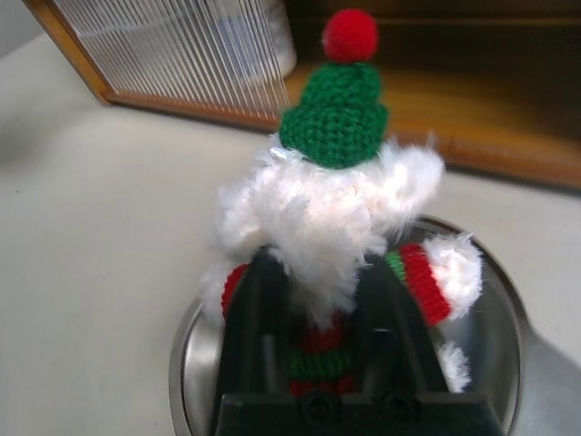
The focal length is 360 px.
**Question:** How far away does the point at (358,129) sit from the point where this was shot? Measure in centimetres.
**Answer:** The point at (358,129) lies at roughly 10.0 cm from the camera.

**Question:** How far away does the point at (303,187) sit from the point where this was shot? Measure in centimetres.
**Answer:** The point at (303,187) lies at roughly 9.9 cm from the camera.

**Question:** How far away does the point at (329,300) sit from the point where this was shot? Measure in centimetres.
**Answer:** The point at (329,300) lies at roughly 9.1 cm from the camera.

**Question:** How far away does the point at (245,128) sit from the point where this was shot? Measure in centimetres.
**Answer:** The point at (245,128) lies at roughly 32.9 cm from the camera.

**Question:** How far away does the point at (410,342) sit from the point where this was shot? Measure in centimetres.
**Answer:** The point at (410,342) lies at roughly 7.1 cm from the camera.

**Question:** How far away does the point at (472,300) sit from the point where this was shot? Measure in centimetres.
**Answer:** The point at (472,300) lies at roughly 10.4 cm from the camera.

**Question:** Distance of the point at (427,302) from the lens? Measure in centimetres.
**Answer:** The point at (427,302) is at a depth of 9.8 cm.

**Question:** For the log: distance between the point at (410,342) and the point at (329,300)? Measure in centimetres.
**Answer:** The point at (410,342) and the point at (329,300) are 2.5 cm apart.

